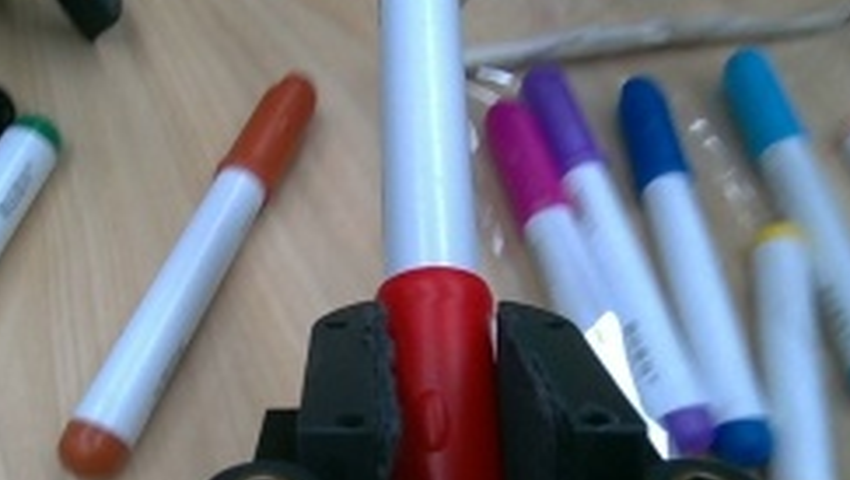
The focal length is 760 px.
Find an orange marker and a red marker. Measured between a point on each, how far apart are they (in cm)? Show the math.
Orange marker: at (113, 415), depth ~ 16.9 cm
Red marker: at (431, 296), depth ~ 11.1 cm
Difference across the image ~ 7.1 cm
Depth difference = 16.9 - 11.1 = 5.8 cm
Distance = sqrt(difference across the image**2 + depth difference**2) = sqrt(7.1**2 + 5.8**2) = 9.2 cm
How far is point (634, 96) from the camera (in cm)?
25.4
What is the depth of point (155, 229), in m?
0.212
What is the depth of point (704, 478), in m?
0.072
